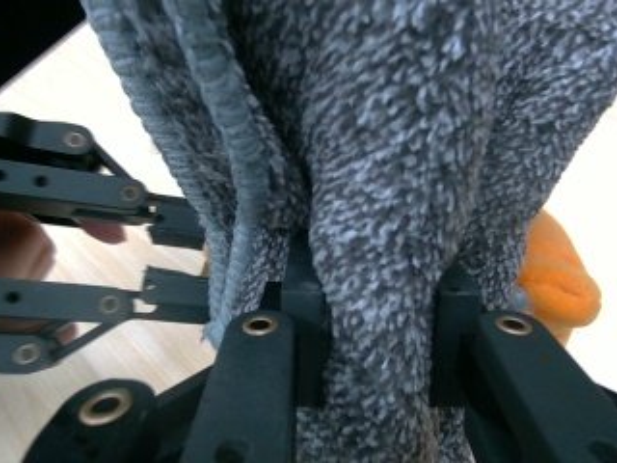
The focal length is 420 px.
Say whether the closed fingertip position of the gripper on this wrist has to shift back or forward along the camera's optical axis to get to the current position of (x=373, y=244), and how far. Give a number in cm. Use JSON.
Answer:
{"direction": "back", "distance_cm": 4.3}

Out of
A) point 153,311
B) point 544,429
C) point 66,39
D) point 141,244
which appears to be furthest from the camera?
point 66,39

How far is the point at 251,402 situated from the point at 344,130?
0.043 m

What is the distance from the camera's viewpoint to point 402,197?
6.6cm

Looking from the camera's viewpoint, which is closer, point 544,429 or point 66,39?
point 544,429

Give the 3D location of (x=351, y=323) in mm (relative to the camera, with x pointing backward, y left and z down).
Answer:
(-72, -8, 16)

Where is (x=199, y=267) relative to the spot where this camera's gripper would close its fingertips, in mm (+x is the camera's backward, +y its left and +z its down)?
(-179, 88, 18)

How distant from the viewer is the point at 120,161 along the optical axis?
14.05 inches

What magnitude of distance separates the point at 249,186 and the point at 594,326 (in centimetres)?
22.2

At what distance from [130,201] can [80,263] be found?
8.60 inches

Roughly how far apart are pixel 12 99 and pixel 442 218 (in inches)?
20.05

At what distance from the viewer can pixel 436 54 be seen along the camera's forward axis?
0.192 feet

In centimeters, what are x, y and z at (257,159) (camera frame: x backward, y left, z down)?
(-7.6, 0.9, -1.3)

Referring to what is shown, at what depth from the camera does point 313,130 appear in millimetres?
72

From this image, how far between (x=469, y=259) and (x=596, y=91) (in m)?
0.039

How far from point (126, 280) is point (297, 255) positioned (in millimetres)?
252

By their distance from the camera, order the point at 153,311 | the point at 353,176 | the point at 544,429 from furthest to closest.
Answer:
the point at 153,311
the point at 353,176
the point at 544,429

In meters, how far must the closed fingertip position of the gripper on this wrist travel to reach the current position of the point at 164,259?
0.221

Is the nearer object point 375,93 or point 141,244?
point 375,93

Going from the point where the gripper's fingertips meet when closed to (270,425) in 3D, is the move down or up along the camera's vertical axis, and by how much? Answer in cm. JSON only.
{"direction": "down", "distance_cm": 1.7}

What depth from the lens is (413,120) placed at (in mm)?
62

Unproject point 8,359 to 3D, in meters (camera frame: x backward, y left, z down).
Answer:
(-0.112, 0.078, 0.034)

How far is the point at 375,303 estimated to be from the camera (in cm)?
7.0

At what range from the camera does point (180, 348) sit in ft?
0.872

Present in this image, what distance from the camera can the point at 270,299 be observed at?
0.084 meters

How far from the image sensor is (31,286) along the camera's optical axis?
4.52 inches
